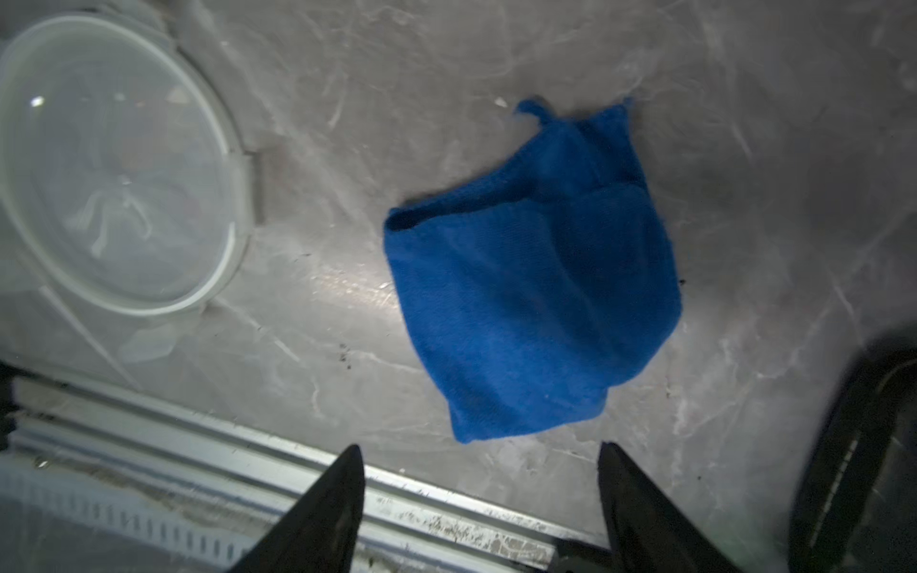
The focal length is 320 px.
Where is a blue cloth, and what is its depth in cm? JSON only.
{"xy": [546, 325], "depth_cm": 15.7}
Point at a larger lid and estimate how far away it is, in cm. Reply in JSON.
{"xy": [125, 194], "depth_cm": 19.2}
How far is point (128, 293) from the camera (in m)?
0.208
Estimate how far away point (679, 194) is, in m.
0.167
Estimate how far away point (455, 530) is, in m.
0.233
